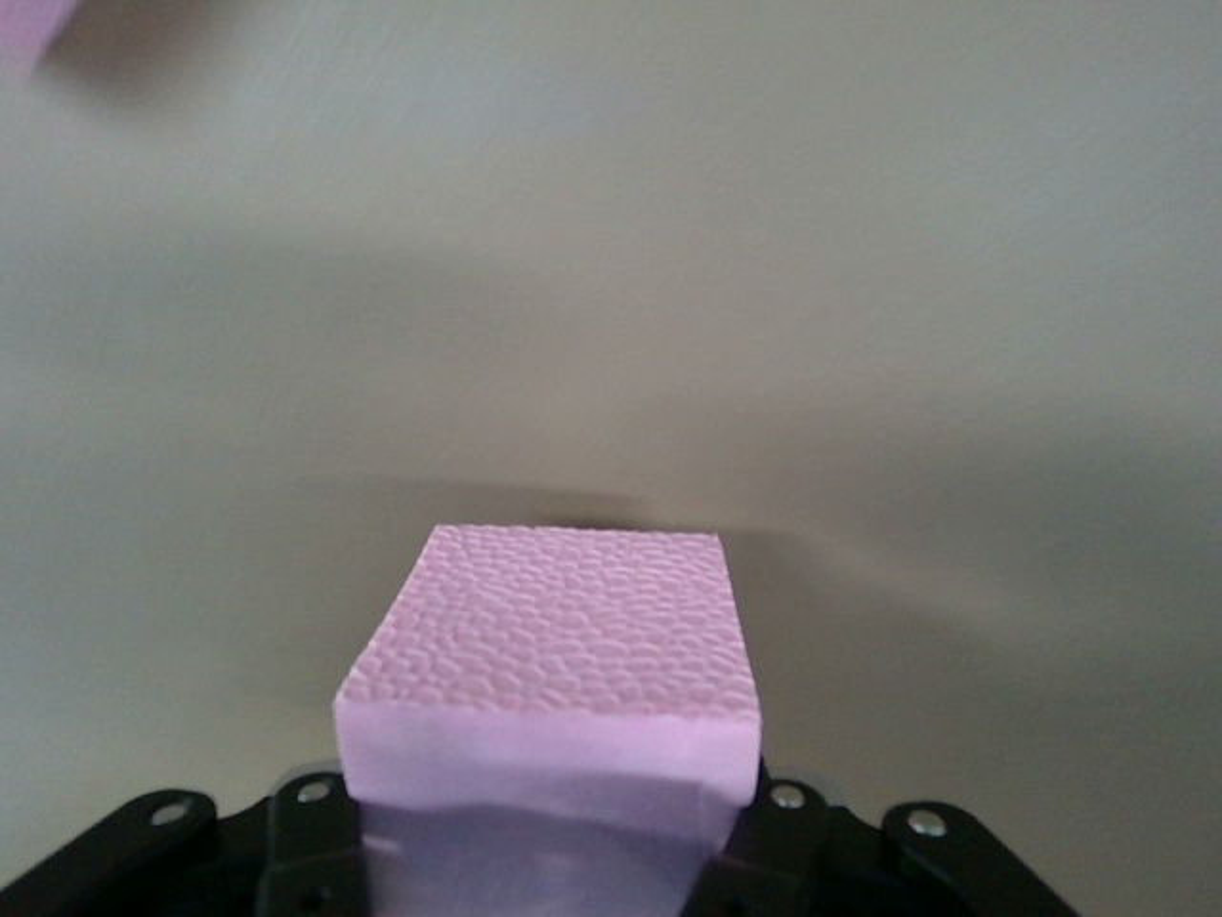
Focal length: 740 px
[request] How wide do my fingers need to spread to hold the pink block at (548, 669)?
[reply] The pink block at (548, 669): about 6.1 cm.
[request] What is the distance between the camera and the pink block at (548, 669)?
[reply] Estimated at 11.4 cm.
